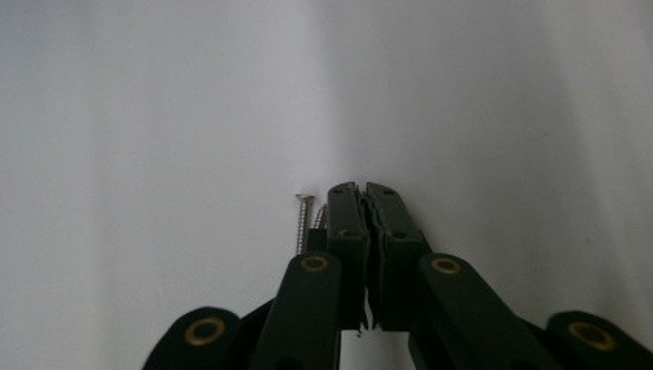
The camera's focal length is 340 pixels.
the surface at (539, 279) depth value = 10.7 cm.
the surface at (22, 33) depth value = 13.6 cm.
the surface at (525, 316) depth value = 10.5 cm.
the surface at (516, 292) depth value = 10.7 cm.
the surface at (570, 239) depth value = 10.9 cm.
